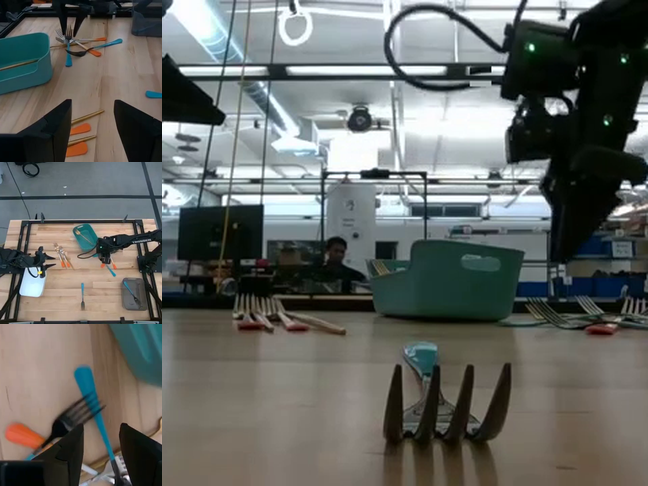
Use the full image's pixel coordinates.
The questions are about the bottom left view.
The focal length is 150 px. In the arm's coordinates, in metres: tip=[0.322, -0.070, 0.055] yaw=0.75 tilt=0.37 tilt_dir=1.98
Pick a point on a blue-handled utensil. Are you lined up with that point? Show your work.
Blue-handled utensil: pixel (89, 393)
Where the gripper would land: (91, 419)
Error right in the image ≈ -0.002 m
Error up in the image ≈ 0.029 m
Image right, in the arm's axes = (cos(yaw), sin(yaw)) = (cos(0.75), sin(0.75)) = (0.732, 0.682)
Image up, in the arm's axes = (-sin(yaw), cos(yaw)) = (-0.682, 0.732)
Move = error right × image right + error up × image up = -0.002 × (0.732, 0.682) + 0.029 × (-0.682, 0.732) = (-0.021, 0.020) m
New position = tip + move = (0.322, -0.070) + (-0.021, 0.020) = (0.301, -0.050) m
Length of the move = √((-0.021)² + 0.020²) = 0.029 m
Lined up (within 0.02 m)? 0.029 ≥ 0.02, so no
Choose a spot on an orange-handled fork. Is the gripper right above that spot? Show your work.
Orange-handled fork: pixel (24, 435)
Where the gripper would land: (91, 419)
Error right in the image ≈ -0.074 m
Error up in the image ≈ -0.017 m
Image right, in the arm's axes = (cos(yaw), sin(yaw)) = (cos(0.75), sin(0.75)) = (0.732, 0.682)
Image up, in the arm's axes = (-sin(yaw), cos(yaw)) = (-0.682, 0.732)
Move = error right × image right + error up × image up = -0.074 × (0.732, 0.682) + (-0.017) × (-0.682, 0.732) = (-0.043, -0.063) m
New position = tip + move = (0.322, -0.070) + (-0.043, -0.063) = (0.279, -0.133) m
Length of the move = √((-0.043)² + (-0.063)²) = 0.076 m
Lined up (within 0.02 m)? 0.076 ≥ 0.02, so no
